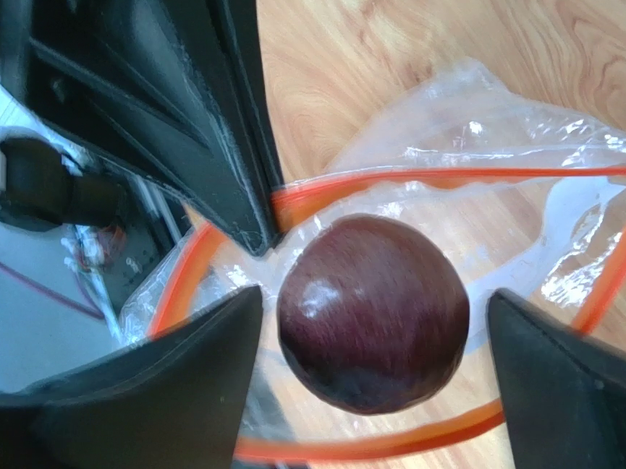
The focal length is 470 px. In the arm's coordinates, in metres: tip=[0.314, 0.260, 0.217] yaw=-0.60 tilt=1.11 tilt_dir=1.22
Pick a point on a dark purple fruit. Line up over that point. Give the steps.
Dark purple fruit: at (371, 311)
Spot straight below the gripper: (371, 297)
Gap right in the picture ~ 0.012 m
Gap up in the picture ~ -0.005 m
Picture right, in the arm's axes = (cos(yaw), sin(yaw)) = (cos(-0.60), sin(-0.60)) = (0.825, -0.565)
Picture up, in the arm's axes = (-sin(yaw), cos(yaw)) = (0.565, 0.825)
Move = gap right * picture right + gap up * picture up = 0.012 * (0.825, -0.565) + (-0.005) * (0.565, 0.825) = (0.007, -0.011) m
Goal = tip + move = (0.314, 0.260) + (0.007, -0.011) = (0.321, 0.249) m
Length of the move = sqrt(0.007**2 + (-0.011)**2) = 0.013 m
Lined up already (within 0.02 m)? 0.013 < 0.02, so yes
